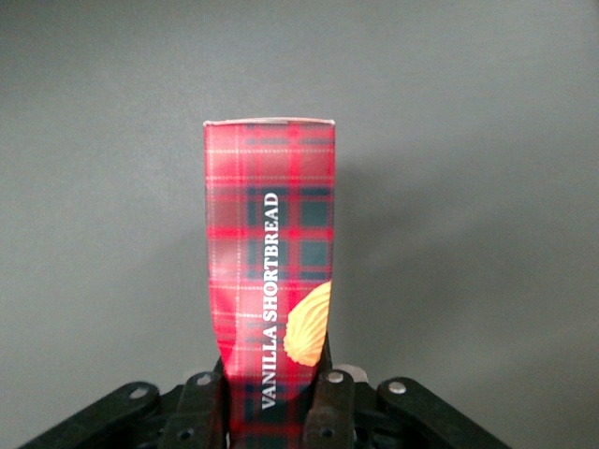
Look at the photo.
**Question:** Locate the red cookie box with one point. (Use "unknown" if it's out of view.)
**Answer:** x=270, y=280

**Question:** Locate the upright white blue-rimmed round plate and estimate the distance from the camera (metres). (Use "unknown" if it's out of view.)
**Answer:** unknown

